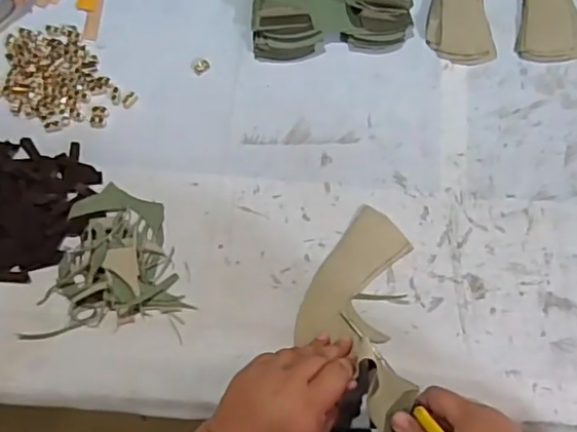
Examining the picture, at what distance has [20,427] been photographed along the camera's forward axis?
1.272m

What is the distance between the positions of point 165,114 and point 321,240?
213mm

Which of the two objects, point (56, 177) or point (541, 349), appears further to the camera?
point (56, 177)

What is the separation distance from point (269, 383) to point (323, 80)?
319 mm

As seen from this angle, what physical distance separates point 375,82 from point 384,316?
245 millimetres

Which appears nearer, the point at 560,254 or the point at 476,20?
the point at 560,254

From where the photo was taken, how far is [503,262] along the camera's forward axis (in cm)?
55.7

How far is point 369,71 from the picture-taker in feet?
2.004

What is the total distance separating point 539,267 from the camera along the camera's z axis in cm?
55.6

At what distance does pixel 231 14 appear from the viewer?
63.5 cm

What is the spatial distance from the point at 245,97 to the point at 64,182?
0.199m

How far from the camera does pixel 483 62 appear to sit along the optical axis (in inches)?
24.03

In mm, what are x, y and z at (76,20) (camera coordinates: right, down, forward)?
(-233, -218, 644)

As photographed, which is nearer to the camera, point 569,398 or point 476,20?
point 569,398

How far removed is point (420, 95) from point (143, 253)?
12.84 inches

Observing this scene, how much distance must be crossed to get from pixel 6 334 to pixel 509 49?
1.908 feet

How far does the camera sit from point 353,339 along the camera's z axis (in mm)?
529

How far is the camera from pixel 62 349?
55.4 cm

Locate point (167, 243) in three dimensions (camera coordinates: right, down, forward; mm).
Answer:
(-116, 25, 577)

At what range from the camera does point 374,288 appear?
1.833 feet

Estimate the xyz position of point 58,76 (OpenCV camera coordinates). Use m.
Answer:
(-0.242, -0.149, 0.621)
